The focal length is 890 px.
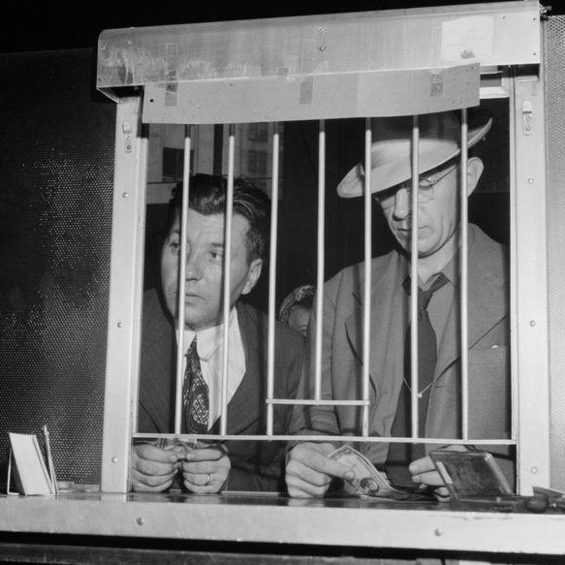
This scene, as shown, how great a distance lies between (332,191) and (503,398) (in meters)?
0.50

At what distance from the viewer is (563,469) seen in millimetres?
1498

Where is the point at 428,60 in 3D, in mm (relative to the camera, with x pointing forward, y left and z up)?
(1594, -257, 390)

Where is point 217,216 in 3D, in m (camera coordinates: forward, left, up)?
(1.78, 0.13, 0.13)

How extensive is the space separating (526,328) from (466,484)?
340 millimetres

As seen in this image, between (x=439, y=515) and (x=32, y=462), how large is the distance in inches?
25.3

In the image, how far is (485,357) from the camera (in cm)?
161

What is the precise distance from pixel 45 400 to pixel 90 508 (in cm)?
49

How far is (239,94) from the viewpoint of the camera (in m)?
1.65

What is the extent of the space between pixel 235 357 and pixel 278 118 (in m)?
0.48

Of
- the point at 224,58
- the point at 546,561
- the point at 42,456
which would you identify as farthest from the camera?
the point at 224,58

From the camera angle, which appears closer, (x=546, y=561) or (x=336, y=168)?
(x=546, y=561)

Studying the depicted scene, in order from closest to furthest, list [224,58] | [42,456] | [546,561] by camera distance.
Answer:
[546,561]
[42,456]
[224,58]

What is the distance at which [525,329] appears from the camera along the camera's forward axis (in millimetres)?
1537

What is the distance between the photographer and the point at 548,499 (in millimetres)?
1193

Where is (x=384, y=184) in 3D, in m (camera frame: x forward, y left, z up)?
(1.74, -0.20, 0.19)

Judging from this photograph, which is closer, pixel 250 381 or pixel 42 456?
pixel 42 456

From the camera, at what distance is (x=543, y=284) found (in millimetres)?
1544

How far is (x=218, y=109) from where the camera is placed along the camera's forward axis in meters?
1.65

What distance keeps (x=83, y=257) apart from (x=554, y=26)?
97 centimetres

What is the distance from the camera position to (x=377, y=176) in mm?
1736

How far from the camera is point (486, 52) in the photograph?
5.15 ft

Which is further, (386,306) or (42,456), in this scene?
(386,306)
